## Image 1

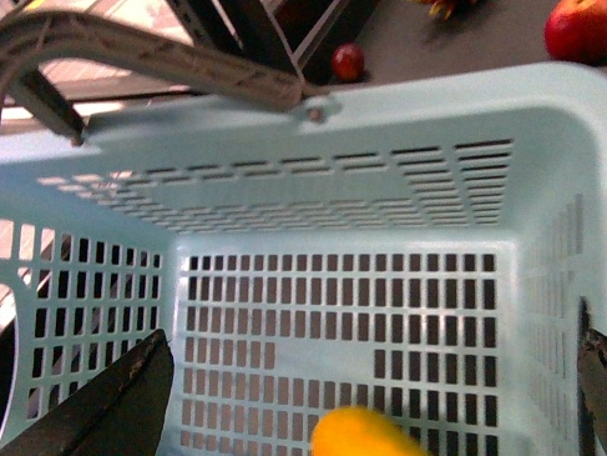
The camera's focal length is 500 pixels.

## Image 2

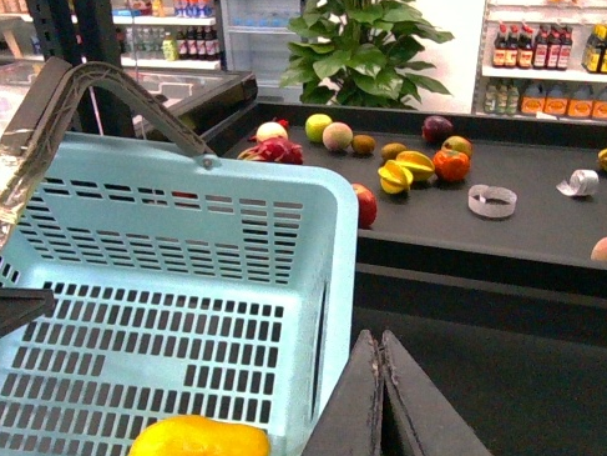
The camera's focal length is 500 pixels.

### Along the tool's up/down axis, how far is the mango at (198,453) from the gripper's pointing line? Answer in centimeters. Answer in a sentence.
According to the wrist camera, the mango at (198,453) sits relative to the claw's center line at 31.8 cm down.

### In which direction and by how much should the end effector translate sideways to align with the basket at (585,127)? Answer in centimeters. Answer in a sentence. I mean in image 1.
Seen from the wrist camera, the basket at (585,127) is offset from the fingertips by 8.9 cm right.

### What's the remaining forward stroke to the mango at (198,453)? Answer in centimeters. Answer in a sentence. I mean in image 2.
The forward distance from the fingertips along the approach axis to the mango at (198,453) is 20.2 cm.

